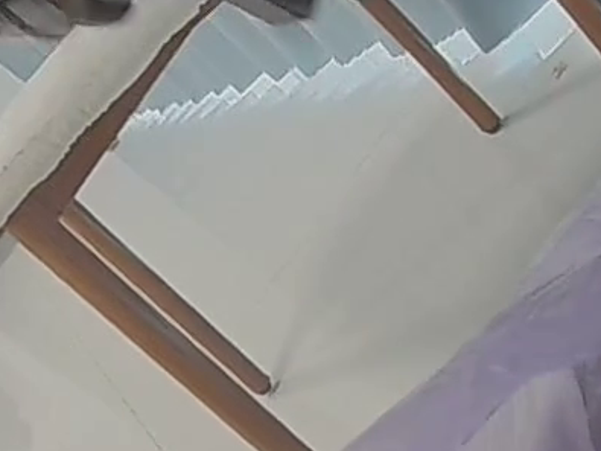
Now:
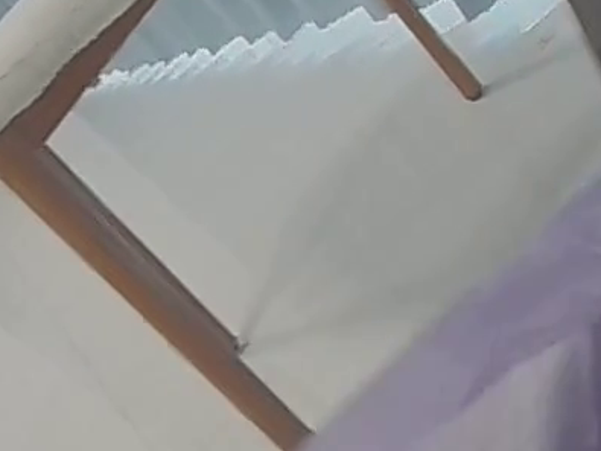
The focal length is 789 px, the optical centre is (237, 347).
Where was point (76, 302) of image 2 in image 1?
[116, 342]
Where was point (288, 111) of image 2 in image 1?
[314, 147]
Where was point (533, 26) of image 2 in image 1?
[548, 56]
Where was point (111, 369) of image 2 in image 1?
[150, 408]
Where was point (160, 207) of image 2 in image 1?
[194, 246]
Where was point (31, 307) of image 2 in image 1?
[72, 347]
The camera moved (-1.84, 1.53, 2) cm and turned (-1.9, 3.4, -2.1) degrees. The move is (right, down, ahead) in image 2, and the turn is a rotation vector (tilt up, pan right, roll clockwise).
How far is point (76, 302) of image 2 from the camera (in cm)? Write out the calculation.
Match in image 1: (116, 342)
Lens distortion: small
With the camera's turn undone = (116, 342) rotated by (1.9, -3.4, 2.1) degrees = (68, 310)
Shift in x = 68 - 76 = -8 px, too small to triangulate
Estimated depth ≈ 158.7 cm
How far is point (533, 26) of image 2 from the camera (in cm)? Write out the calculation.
Match in image 1: (548, 56)
Lens distortion: too large to triangulate
Estimated depth ≈ 90.7 cm
